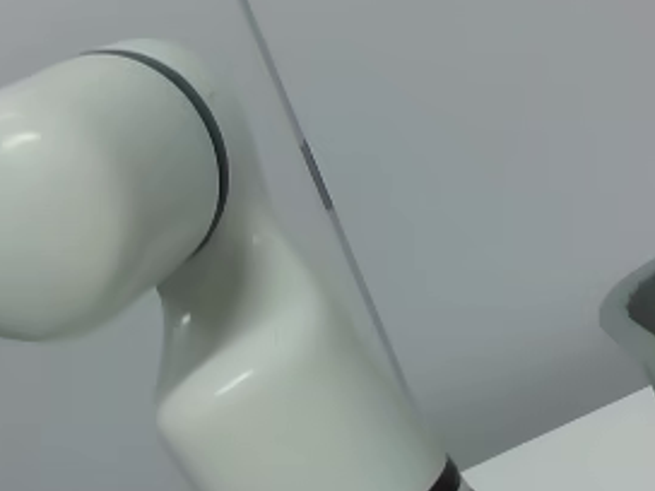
| depth to the point at 521,205 | 914 mm. |
| the point at 521,205 distance from the point at 128,140 | 561 mm. |
| the point at 641,225 depth estimate | 927 mm. |
| distance the point at 603,422 to the point at 521,345 | 92 mm. |
| the point at 603,422 camera depth | 865 mm. |
